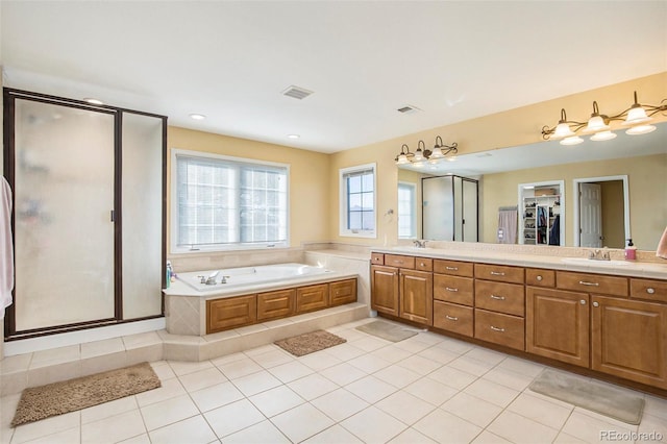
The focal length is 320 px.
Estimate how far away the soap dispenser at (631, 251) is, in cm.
281.8
